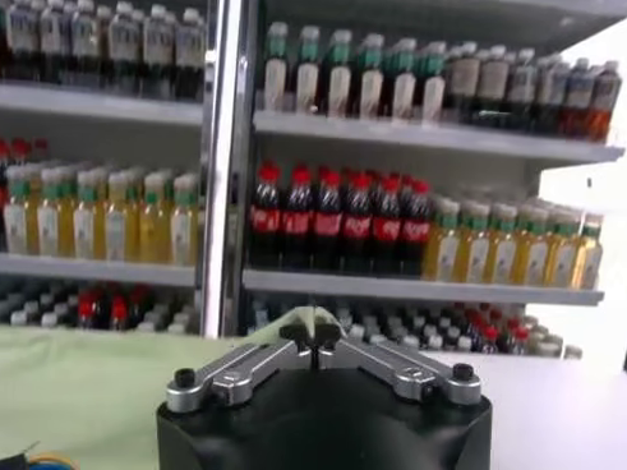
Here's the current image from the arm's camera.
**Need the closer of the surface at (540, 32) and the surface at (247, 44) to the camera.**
The surface at (247, 44)

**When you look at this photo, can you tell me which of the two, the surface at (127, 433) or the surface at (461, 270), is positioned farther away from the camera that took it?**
The surface at (461, 270)

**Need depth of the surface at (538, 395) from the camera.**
~40.2 centimetres

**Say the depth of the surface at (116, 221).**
~93.4 centimetres

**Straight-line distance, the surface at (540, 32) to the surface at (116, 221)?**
~121.8 centimetres

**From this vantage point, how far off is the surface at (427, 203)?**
~101.2 centimetres

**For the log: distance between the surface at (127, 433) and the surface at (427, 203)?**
~85.4 centimetres

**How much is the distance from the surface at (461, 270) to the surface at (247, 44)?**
~70.3 centimetres

